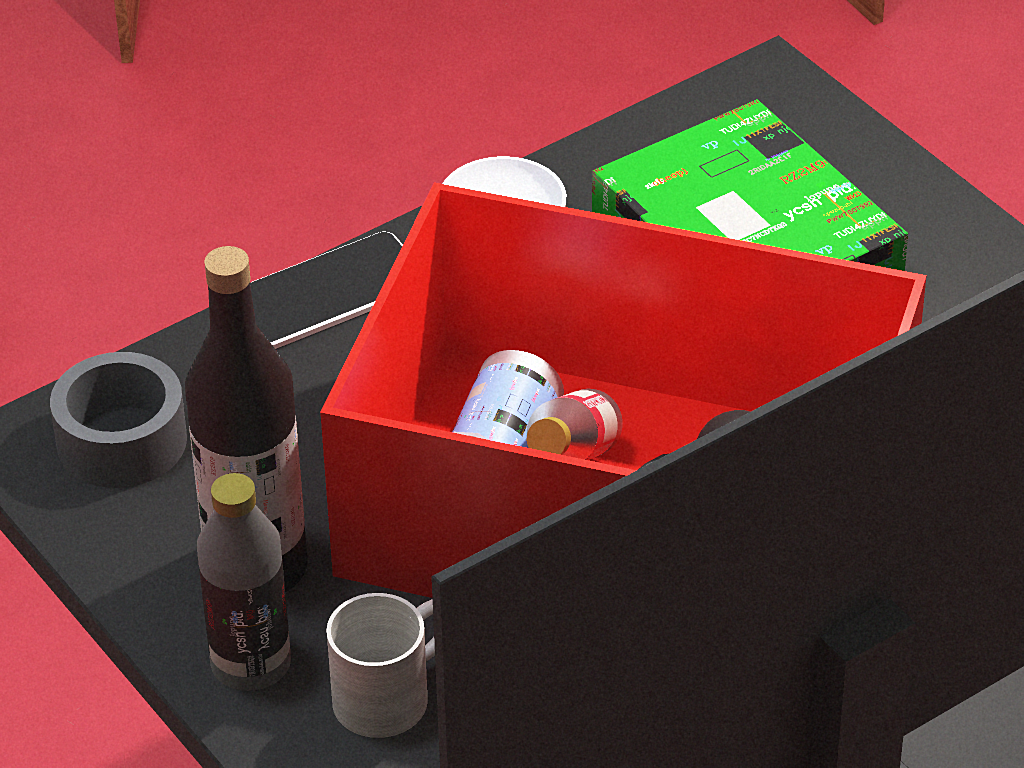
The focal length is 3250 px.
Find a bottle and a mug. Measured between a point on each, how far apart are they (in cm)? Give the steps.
Bottle: at (245, 410), depth ≈ 226.1 cm
Mug: at (379, 663), depth ≈ 224.4 cm
Gap across the image ≈ 19.8 cm
Depth gap = 226.1 - 224.4 = 1.7 cm
Straight-line distance = √(gap across the image² + depth gap²) = √(19.8² + 1.7²) = 19.9 cm
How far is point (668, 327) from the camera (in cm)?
249.0
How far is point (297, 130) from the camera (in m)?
3.999
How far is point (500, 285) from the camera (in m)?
2.513
